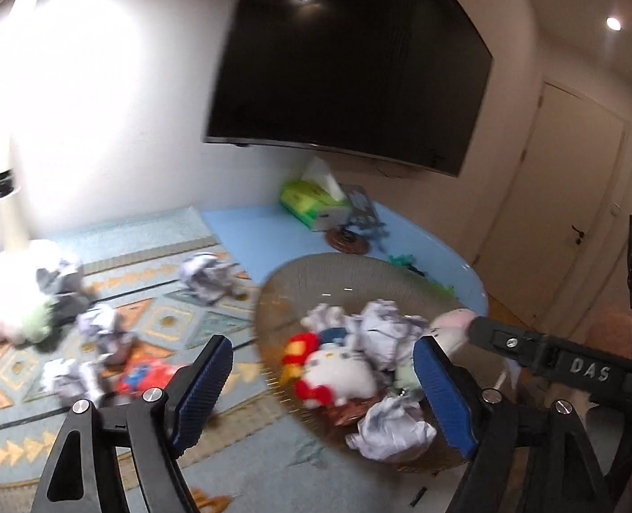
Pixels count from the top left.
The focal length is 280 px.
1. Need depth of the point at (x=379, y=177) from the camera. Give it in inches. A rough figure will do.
~31 inches
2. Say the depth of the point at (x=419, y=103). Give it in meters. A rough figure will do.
~0.56 meters
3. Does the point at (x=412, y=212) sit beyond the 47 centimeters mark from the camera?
Yes
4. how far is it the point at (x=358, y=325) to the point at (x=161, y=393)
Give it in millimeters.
~206 millimeters
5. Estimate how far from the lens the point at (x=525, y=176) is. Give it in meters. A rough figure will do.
~1.72 meters
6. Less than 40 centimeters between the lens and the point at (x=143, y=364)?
Yes
